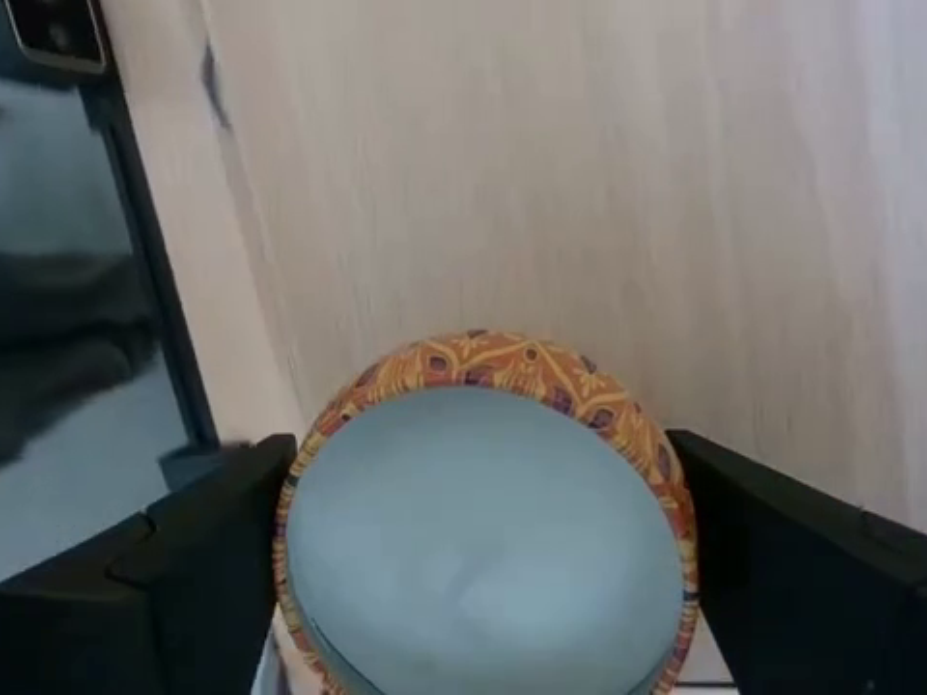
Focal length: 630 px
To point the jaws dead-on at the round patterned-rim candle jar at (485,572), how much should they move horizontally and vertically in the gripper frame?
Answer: 0 millimetres right / 7 millimetres down
